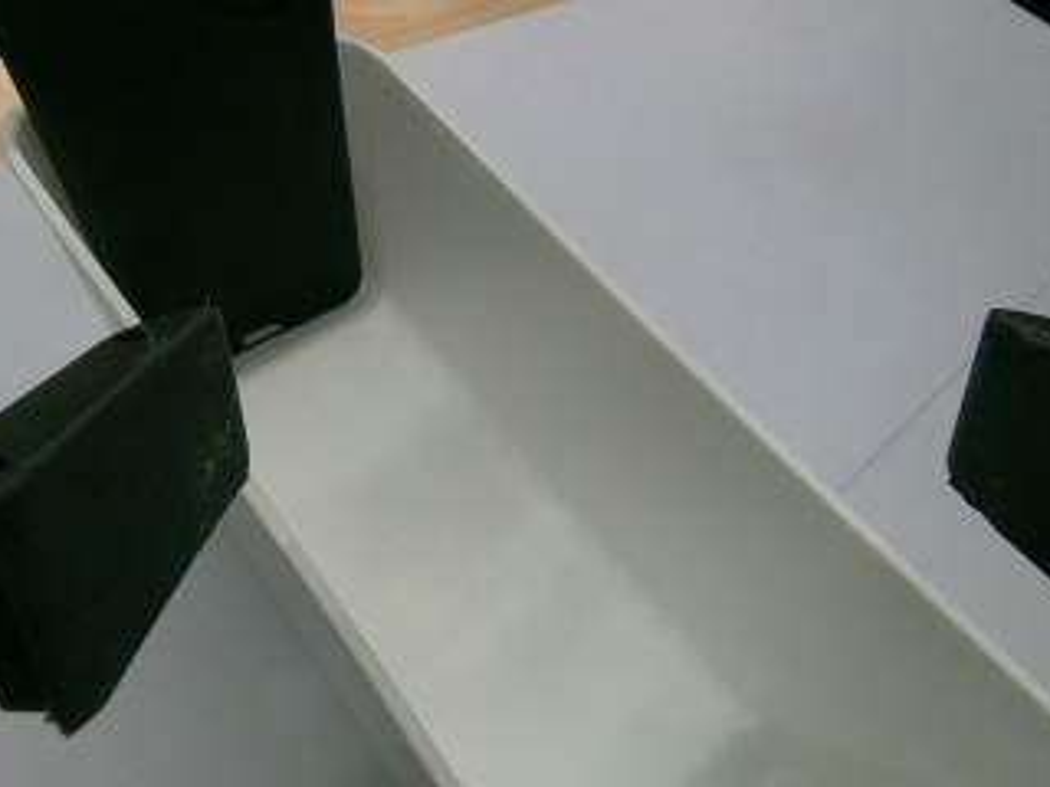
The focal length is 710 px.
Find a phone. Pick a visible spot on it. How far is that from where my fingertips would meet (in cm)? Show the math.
Where the fingertips would meet: at (582, 363), depth ≈ 10.8 cm
Phone: at (182, 90), depth ≈ 17.6 cm
Ahead = object depth - fingertip depth = 17.6 - 10.8 = 6.8 cm
Right of the fingertips ≈ -9.6 cm
Down from the fingertips ≈ -7.1 cm
Straight-line distance = √(ahead² + right² + down²) = √(6.8² + (-9.6)² + (-7.1)²) = 13.7 cm
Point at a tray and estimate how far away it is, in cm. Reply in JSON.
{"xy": [595, 601], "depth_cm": 22.0}
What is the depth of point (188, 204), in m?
0.197
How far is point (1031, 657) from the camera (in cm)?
24.2
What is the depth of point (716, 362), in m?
0.289
